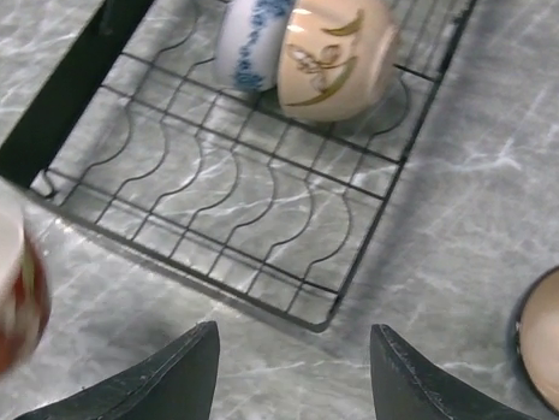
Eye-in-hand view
the tan bowl @ (x=340, y=40) forward offset from the fingertips along the tool axis: 10.1 inches
the tan bowl @ (x=340, y=40) lateral offset from the jaws: 1.0 inches right
the blue-and-white bowl @ (x=257, y=13) left or right of hand: Left
the blue-and-white bowl @ (x=257, y=13) distance to camera: 13.3 inches
